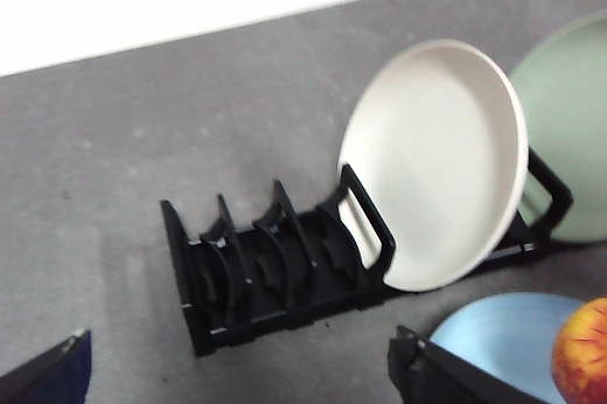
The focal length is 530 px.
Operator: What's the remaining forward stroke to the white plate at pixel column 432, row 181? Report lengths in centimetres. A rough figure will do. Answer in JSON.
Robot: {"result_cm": 32}
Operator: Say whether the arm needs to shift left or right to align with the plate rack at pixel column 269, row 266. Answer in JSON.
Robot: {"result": "right"}
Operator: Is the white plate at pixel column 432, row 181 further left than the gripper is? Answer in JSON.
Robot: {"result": false}
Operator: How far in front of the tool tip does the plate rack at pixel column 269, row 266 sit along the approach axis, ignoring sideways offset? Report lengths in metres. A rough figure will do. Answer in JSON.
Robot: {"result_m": 0.34}
